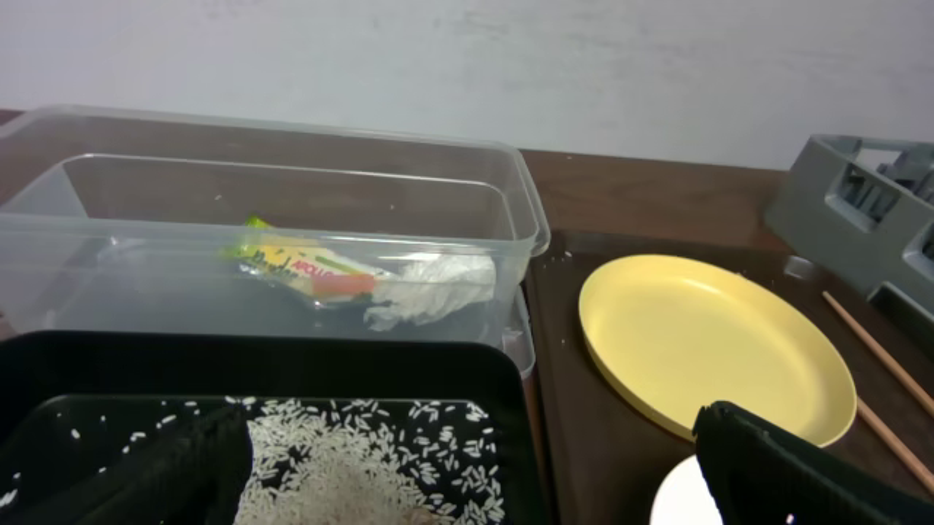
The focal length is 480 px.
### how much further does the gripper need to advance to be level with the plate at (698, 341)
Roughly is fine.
about 22cm

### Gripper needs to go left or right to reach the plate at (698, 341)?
right

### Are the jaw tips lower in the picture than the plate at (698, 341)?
yes

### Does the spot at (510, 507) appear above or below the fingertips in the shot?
below

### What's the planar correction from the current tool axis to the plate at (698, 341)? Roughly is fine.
17cm to the right; 14cm down

